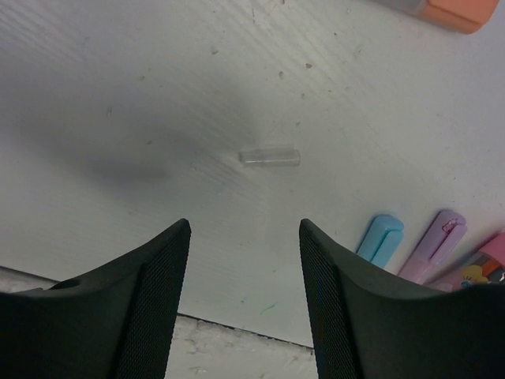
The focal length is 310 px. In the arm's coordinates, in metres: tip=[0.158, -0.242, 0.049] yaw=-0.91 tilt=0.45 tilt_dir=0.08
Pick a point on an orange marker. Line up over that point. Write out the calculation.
Orange marker: pixel (465, 16)
Spot straight below the gripper: (223, 199)
Error right in the picture: about 0.124 m
Error up in the picture: about 0.100 m
Picture right, in the arm's axes = (cos(yaw), sin(yaw)) = (cos(-0.91), sin(-0.91)) = (0.614, -0.790)
Picture up, in the arm's axes = (-sin(yaw), cos(yaw)) = (0.790, 0.614)
Move = error right * picture right + error up * picture up = 0.124 * (0.614, -0.790) + 0.100 * (0.790, 0.614) = (0.155, -0.037) m
New position = tip + move = (0.158, -0.242) + (0.155, -0.037) = (0.313, -0.279) m
Distance to move = sqrt(0.155^2 + (-0.037)^2) = 0.159 m
Lined up to begin with (within 0.02 m)? 0.159 >= 0.02, so no
